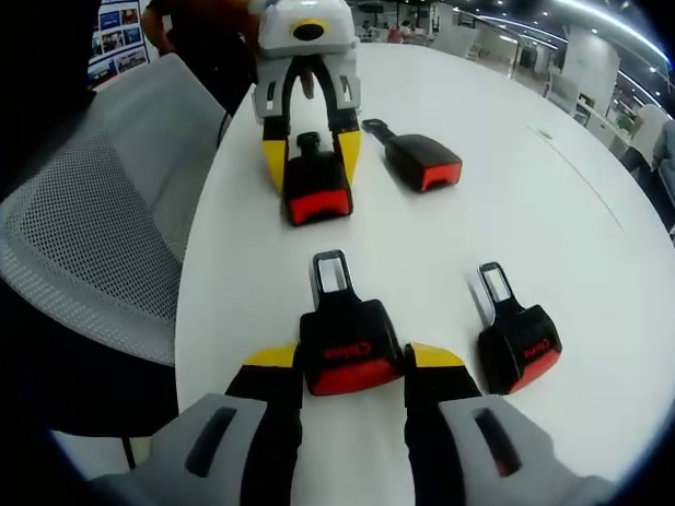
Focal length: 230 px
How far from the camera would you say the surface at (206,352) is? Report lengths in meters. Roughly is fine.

About 0.13m

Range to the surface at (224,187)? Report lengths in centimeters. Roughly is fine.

About 22cm

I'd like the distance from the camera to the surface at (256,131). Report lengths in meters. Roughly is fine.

About 0.30m

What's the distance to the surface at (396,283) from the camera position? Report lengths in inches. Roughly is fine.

About 6in

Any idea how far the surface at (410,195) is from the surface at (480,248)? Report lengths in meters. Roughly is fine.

About 0.08m

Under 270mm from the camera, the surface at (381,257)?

Yes

